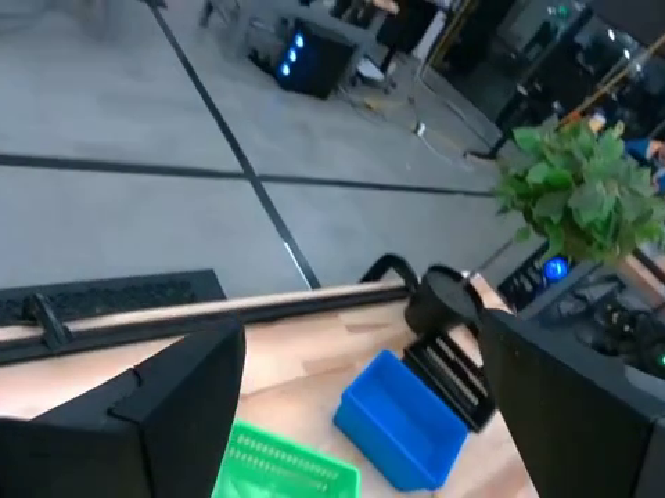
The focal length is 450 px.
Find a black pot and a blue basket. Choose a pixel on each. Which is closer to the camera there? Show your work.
Black pot: pixel (445, 305), depth ≈ 73.5 cm
Blue basket: pixel (370, 421), depth ≈ 53.6 cm
Depths: 53.6 < 73.5
Answer: blue basket
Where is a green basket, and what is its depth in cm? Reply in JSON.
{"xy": [272, 469], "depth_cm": 47.5}
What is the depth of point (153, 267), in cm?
163.2
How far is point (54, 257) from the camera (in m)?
1.45
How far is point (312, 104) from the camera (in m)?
3.44
